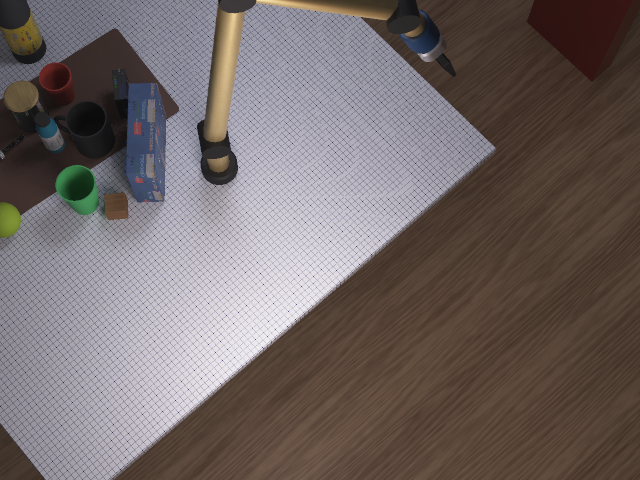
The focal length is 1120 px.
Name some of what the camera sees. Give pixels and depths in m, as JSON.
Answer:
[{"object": "box", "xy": [121, 91], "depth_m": 2.370}]

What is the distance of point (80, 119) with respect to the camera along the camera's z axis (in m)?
2.402

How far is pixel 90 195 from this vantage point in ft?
7.479

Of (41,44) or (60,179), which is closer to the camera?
(60,179)

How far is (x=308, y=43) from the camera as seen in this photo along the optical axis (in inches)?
99.17

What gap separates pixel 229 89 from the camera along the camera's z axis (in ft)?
6.704

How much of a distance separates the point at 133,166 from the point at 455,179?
687 mm

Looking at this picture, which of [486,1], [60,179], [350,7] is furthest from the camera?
[486,1]

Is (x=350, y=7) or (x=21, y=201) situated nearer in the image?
(x=350, y=7)

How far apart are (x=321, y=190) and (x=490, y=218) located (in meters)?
1.010

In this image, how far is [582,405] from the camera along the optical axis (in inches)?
121.70

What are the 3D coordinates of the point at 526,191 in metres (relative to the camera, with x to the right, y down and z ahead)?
(0.611, -0.143, 3.306)

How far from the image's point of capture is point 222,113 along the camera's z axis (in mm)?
2122

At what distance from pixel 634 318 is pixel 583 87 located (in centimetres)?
73.8

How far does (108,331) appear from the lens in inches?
90.15

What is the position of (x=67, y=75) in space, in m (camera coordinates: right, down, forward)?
(-0.547, -0.356, 2.421)

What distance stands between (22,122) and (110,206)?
271 millimetres

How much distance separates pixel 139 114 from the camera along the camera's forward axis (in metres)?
2.278
